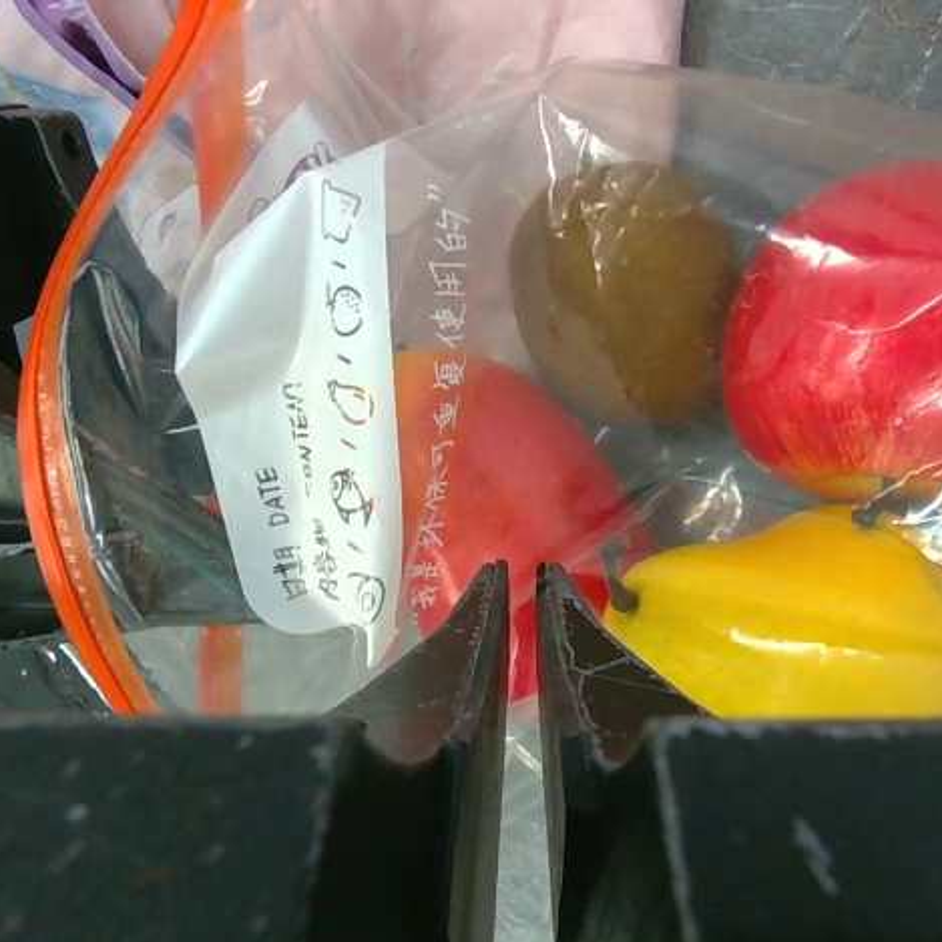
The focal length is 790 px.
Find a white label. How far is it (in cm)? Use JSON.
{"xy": [282, 312], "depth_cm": 14.1}
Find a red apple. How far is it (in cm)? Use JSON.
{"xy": [916, 340], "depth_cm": 15.8}
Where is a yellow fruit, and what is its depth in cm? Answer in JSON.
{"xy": [818, 613], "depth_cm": 15.4}
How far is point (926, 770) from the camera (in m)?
0.033
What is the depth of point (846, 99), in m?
0.222
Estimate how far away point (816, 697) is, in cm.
15.0
